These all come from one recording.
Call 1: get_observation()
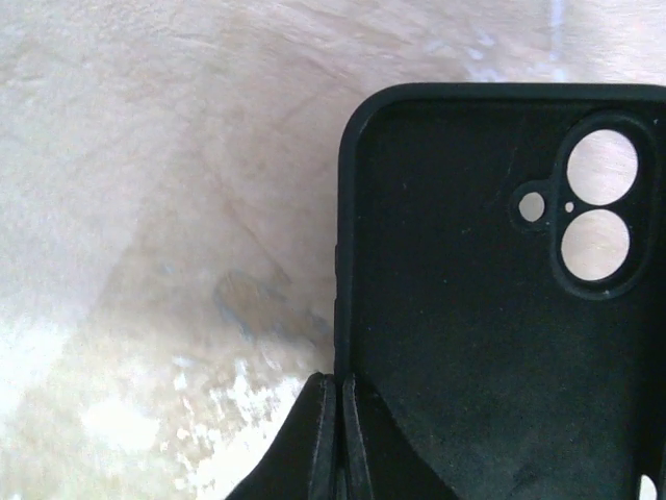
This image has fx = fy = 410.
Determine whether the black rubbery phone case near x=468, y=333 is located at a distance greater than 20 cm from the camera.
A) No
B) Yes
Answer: A) No
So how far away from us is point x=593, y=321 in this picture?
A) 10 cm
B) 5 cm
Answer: A) 10 cm
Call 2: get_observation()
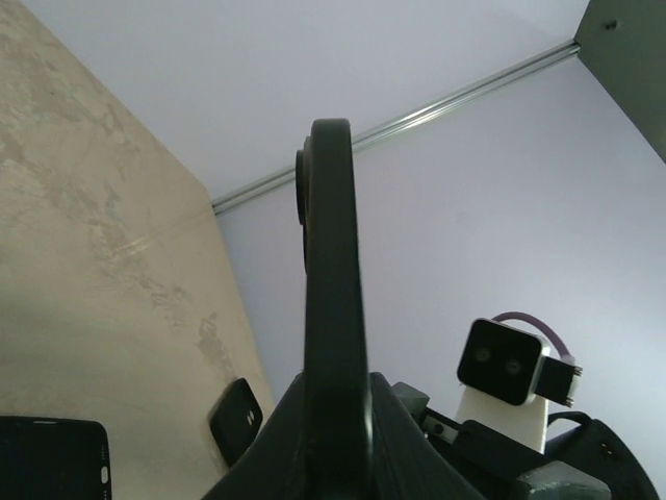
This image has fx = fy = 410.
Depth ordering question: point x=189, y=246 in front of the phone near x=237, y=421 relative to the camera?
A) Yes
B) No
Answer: B) No
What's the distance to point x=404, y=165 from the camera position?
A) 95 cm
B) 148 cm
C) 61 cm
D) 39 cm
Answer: A) 95 cm
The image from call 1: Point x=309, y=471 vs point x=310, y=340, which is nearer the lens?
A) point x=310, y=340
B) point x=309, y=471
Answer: B) point x=309, y=471
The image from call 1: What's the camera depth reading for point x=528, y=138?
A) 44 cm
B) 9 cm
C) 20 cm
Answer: B) 9 cm
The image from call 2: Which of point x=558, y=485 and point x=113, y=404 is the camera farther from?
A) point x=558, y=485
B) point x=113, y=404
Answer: B) point x=113, y=404
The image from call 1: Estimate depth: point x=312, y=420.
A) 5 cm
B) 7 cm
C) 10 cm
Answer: B) 7 cm
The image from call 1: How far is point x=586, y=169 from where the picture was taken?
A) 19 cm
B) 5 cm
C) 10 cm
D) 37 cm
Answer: C) 10 cm
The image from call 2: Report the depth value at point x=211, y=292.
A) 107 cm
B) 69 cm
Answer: B) 69 cm
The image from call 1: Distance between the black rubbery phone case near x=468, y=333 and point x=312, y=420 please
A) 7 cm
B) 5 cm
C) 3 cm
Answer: B) 5 cm
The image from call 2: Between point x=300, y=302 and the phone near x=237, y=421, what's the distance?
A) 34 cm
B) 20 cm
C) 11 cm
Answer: A) 34 cm
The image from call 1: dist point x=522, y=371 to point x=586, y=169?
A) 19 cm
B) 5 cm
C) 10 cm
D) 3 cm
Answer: B) 5 cm
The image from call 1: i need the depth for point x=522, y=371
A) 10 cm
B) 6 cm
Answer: A) 10 cm
